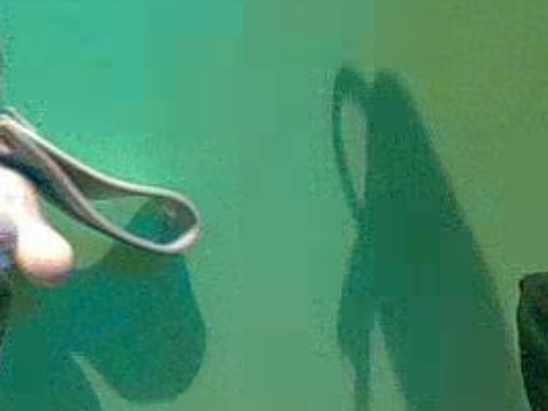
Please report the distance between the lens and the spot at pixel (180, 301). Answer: 22 cm
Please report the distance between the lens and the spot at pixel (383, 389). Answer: 27 cm
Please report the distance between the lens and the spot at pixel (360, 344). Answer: 25 cm
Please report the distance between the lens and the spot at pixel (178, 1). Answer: 19 cm
